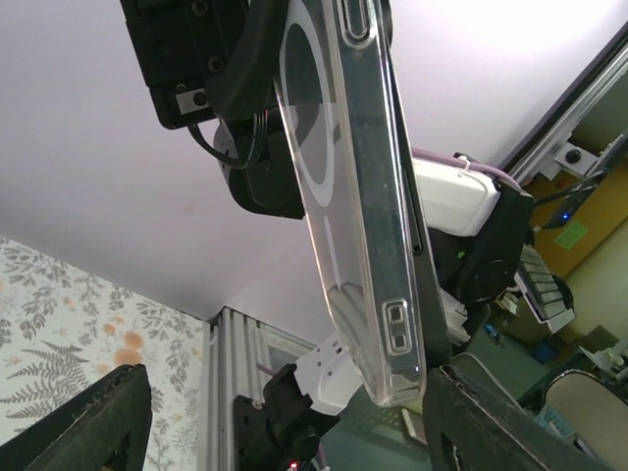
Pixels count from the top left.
Would you say the point at (603, 271) or the point at (30, 314) is farther from the camera?
A) the point at (30, 314)
B) the point at (603, 271)
B
Please compute the straight-line distance between the point at (377, 234) and the point at (517, 154).
A) 43.5 centimeters
B) 77.4 centimeters
B
Which has the larger depth value, the point at (547, 192) or the point at (605, 249)?
A) the point at (605, 249)
B) the point at (547, 192)
A
Compare the point at (517, 154) with the point at (377, 234): which one is closer to the camera?
A) the point at (517, 154)
B) the point at (377, 234)
B
So how far away from us is the point at (534, 109) in this picture?
A) 42.2 centimeters
B) 13.6 centimeters
C) 23.9 centimeters
D) 74.4 centimeters
D
how far between the point at (603, 271) and the point at (534, 109)
A) 432.2 centimeters
B) 831.5 centimeters
A
